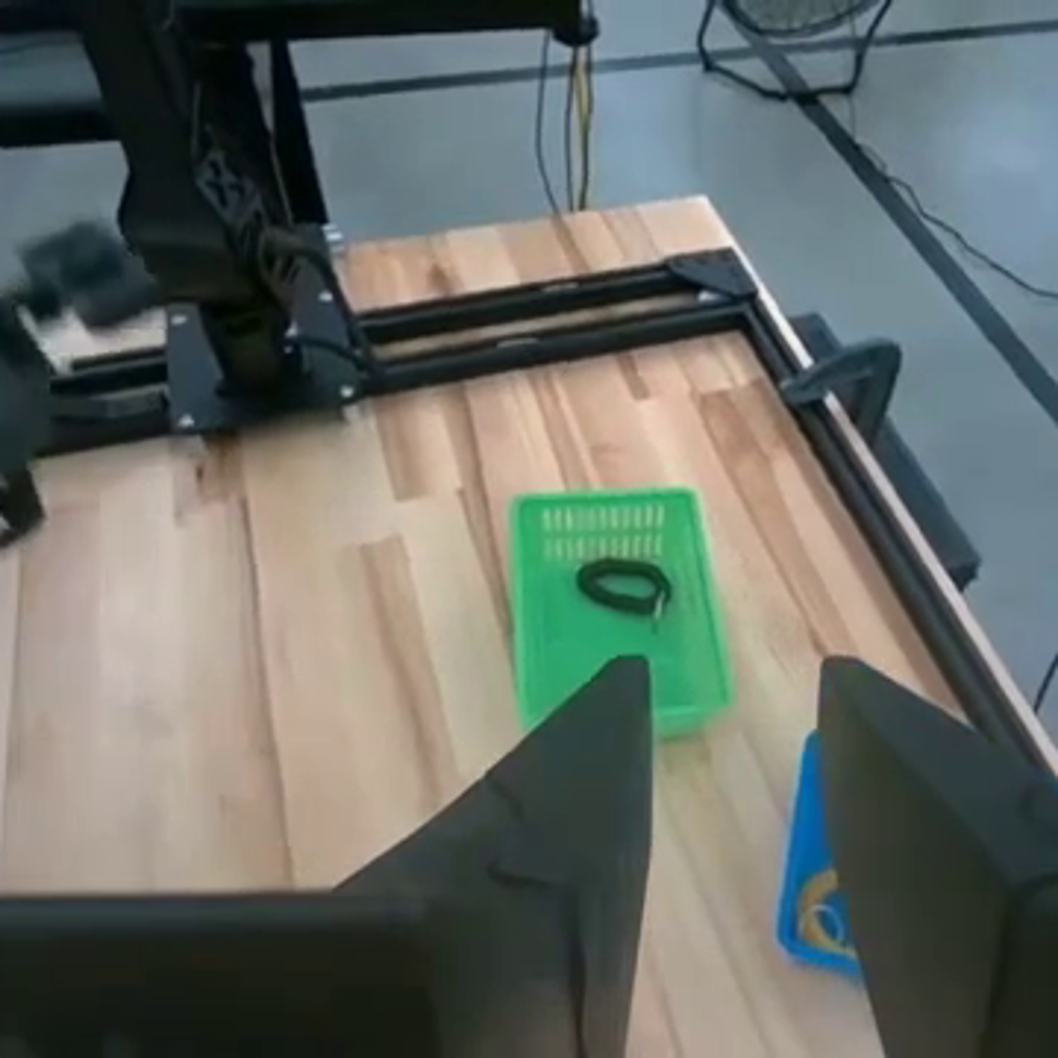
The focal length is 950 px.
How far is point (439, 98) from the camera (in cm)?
255.6
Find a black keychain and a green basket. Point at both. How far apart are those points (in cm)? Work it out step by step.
Black keychain: pixel (645, 603), depth ~ 59.5 cm
Green basket: pixel (574, 527), depth ~ 59.8 cm
Gap across the image ~ 6.5 cm
Depth gap = 59.8 - 59.5 = 0.3 cm
Total distance = sqrt(gap across the image**2 + depth gap**2) = sqrt(6.5**2 + 0.3**2) = 6.5 cm
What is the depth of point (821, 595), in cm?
61.9
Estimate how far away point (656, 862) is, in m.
0.504
